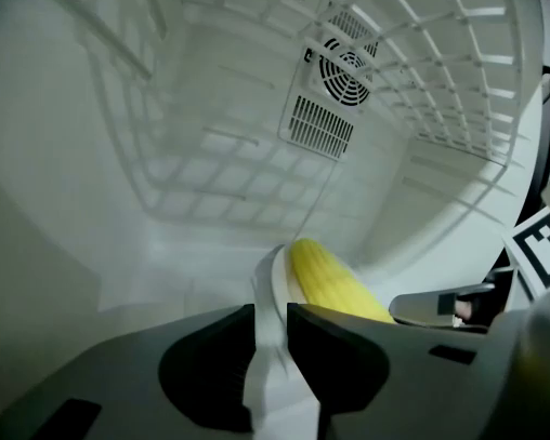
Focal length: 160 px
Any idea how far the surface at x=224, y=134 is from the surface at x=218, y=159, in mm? 26
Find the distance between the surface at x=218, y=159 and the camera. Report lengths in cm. 15.9
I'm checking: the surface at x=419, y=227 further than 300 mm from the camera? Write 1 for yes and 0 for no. 0
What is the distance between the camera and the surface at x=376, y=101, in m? 0.177
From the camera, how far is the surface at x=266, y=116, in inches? 6.1
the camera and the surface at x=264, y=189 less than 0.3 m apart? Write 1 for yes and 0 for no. 1
